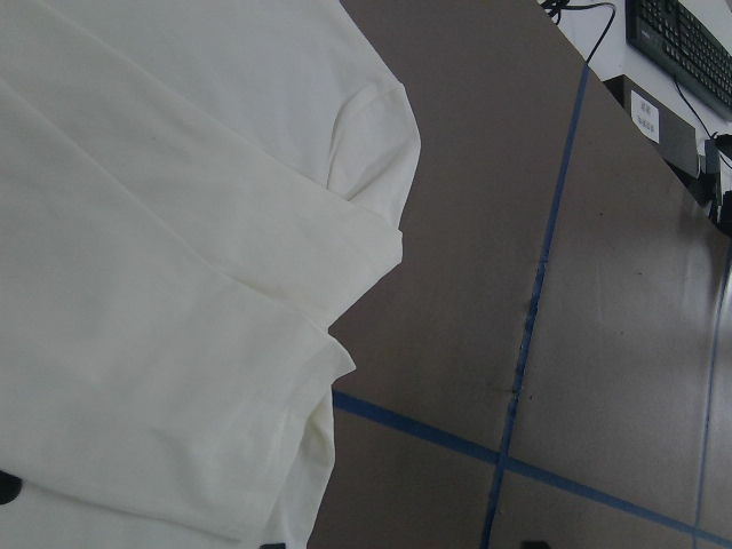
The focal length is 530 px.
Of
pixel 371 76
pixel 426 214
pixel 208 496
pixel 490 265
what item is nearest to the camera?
pixel 208 496

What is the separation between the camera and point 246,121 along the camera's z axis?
11.62 inches

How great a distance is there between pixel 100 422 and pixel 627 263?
0.526 m

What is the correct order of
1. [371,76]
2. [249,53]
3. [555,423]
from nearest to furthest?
[249,53] < [371,76] < [555,423]

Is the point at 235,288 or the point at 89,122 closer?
the point at 89,122

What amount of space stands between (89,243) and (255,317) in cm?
8.5

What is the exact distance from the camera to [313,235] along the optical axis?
0.307 m

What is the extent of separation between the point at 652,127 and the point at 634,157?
0.527ft

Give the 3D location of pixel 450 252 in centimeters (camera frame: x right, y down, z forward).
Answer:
(6.2, -1.9, 39.5)

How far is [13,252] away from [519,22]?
1.421 feet

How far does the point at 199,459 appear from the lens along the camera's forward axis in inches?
10.29

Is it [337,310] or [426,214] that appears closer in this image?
[337,310]

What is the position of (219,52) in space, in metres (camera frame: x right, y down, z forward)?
(-0.080, -0.122, 0.287)

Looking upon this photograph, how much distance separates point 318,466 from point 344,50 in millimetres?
257

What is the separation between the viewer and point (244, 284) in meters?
0.279

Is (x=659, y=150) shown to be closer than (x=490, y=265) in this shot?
No

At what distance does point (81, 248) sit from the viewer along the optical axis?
0.237 m

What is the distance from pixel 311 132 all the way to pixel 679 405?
570 mm

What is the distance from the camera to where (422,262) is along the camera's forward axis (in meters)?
0.376

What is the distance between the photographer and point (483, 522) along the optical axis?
0.400m

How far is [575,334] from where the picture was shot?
19.59 inches

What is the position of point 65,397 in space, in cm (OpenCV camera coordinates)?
(-13.0, 5.2, 22.9)

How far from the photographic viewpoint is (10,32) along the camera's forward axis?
0.226 m
